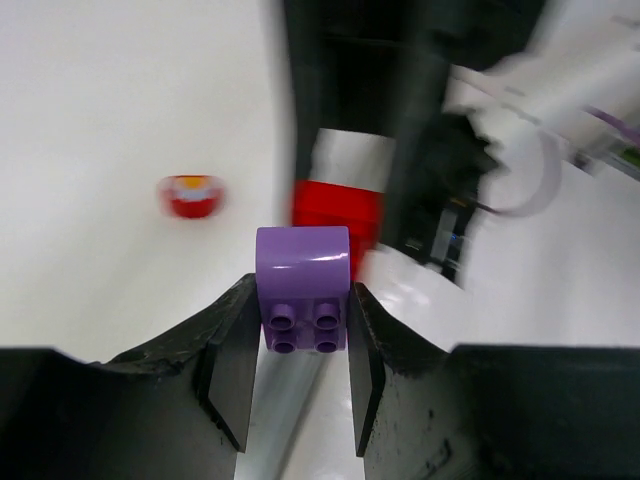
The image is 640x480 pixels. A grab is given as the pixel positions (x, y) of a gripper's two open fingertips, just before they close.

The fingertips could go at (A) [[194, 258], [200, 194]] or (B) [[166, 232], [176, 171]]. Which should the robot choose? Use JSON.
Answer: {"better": "B", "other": "finger_hits_object"}

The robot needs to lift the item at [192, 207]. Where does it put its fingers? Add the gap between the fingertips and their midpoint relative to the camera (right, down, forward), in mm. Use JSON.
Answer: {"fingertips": [[158, 218], [224, 183]], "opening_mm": 89, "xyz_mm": [-149, -51, 459]}

